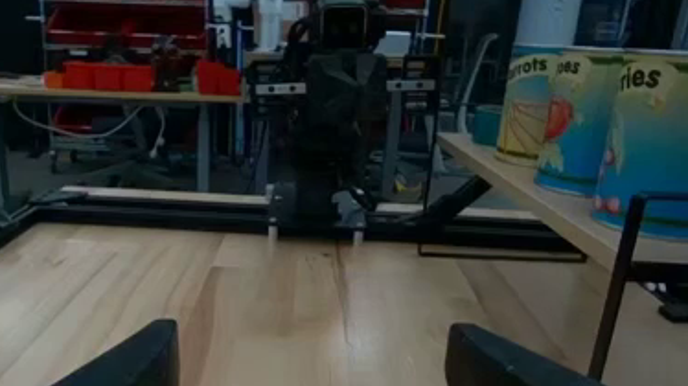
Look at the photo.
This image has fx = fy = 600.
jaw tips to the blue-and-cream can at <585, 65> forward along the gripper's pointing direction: 0.342 meters.
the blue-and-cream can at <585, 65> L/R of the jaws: Right.
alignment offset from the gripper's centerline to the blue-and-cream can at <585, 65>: 0.210 meters right, 0.035 meters up.
